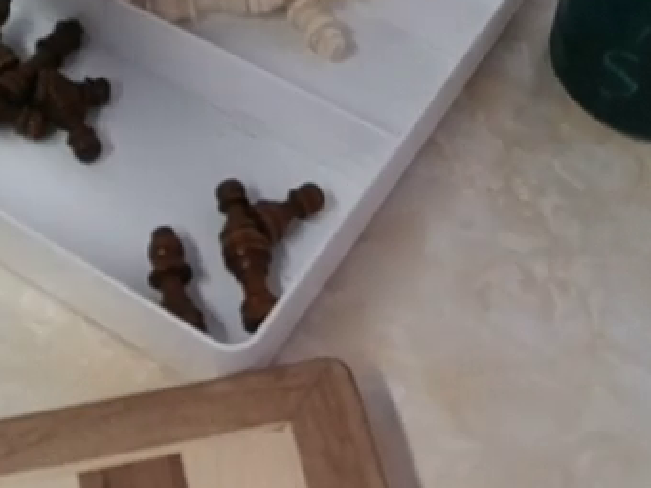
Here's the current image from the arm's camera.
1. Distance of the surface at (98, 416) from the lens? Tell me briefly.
The z-distance from the camera to the surface at (98, 416) is 27.7 cm.
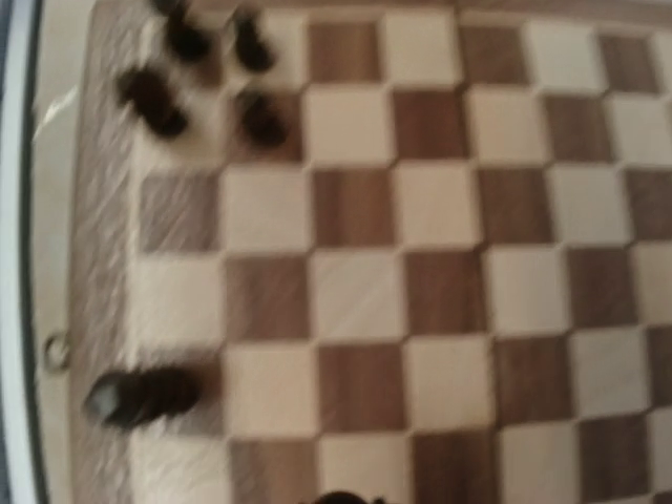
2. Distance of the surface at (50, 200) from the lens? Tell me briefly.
The z-distance from the camera to the surface at (50, 200) is 20.5 cm.
